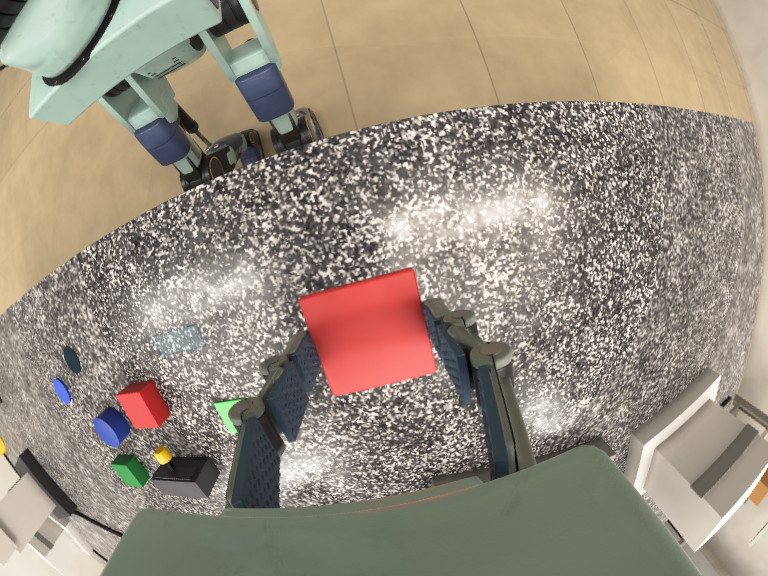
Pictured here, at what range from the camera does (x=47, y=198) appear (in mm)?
1004

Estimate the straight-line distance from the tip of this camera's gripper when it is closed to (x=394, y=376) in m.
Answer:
0.036

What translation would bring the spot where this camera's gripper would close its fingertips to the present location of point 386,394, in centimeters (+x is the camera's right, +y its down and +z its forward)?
(1.2, 13.8, 31.0)

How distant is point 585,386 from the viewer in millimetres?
502

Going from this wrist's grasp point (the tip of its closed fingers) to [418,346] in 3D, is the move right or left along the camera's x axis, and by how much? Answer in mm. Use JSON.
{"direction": "right", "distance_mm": 29}

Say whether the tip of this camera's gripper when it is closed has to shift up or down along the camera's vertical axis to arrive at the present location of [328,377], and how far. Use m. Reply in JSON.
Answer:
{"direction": "down", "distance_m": 0.024}

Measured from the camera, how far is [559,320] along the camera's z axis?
1.512 ft

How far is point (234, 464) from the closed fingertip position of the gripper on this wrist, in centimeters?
10.0

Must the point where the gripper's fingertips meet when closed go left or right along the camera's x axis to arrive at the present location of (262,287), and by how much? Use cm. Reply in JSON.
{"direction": "left", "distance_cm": 16.8}

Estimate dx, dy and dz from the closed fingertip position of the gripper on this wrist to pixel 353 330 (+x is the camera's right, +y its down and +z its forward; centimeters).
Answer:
(-1.0, -0.8, 1.5)

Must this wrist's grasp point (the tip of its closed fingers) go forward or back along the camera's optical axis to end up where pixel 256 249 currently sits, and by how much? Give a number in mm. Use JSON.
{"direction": "forward", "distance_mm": 243}

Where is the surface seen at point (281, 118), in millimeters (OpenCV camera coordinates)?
(-219, -361, 568)

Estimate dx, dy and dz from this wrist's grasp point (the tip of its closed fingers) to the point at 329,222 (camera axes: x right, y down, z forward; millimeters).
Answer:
(-66, -121, 240)

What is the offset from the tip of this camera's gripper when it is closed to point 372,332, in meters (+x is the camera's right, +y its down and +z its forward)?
(0.001, -0.006, 0.016)

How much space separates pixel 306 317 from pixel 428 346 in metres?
0.076

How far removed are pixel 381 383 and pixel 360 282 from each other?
67 mm

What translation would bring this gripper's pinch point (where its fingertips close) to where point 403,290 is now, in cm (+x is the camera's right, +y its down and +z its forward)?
(1.9, -3.1, 1.0)

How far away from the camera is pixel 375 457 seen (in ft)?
1.680

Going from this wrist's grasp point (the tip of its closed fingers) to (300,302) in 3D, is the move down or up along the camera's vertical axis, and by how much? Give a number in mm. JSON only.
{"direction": "up", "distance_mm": 24}

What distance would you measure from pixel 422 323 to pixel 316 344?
0.065 metres
